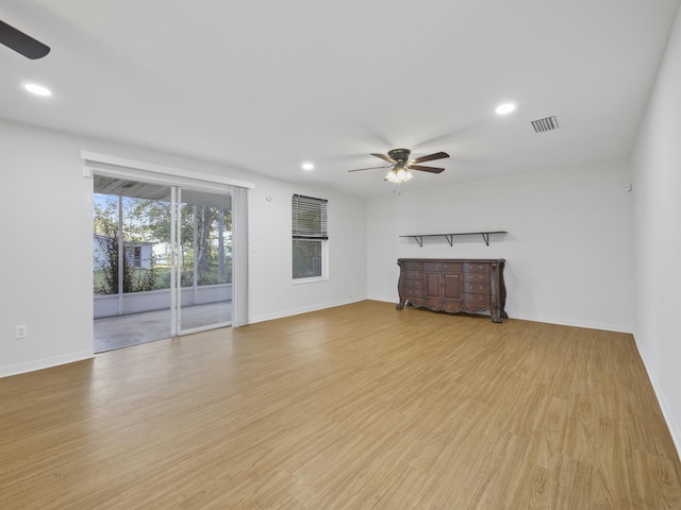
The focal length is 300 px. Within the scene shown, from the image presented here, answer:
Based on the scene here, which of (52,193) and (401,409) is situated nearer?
(401,409)

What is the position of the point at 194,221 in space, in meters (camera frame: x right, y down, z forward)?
(-2.23, -0.51, 4.58)

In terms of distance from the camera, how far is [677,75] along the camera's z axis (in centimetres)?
174

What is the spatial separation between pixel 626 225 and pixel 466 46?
409 centimetres

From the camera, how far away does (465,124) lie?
10.3ft

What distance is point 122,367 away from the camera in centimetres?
316

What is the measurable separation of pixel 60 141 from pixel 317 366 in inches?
144

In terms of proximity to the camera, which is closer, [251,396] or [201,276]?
[251,396]

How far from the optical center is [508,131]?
3.30m

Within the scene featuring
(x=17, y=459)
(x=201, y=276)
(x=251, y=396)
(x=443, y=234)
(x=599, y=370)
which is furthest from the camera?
(x=443, y=234)

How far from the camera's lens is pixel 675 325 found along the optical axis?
73.8 inches

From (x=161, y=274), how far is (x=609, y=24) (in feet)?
21.0

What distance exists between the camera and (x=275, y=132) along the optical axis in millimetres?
3301

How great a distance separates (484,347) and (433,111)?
276cm

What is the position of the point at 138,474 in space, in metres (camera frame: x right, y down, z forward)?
(-1.08, 1.18, 1.62)

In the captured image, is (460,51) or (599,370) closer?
(460,51)

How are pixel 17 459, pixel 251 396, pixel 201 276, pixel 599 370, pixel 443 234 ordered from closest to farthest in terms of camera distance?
pixel 17 459, pixel 251 396, pixel 599 370, pixel 201 276, pixel 443 234

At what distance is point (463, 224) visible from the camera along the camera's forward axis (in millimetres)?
5793

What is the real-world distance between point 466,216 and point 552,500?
16.2 ft

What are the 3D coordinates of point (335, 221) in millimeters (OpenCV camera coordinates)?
(-105, -732, 6570)

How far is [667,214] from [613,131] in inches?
73.5

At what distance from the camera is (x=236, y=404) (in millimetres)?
2373

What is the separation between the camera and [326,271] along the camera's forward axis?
6.46m
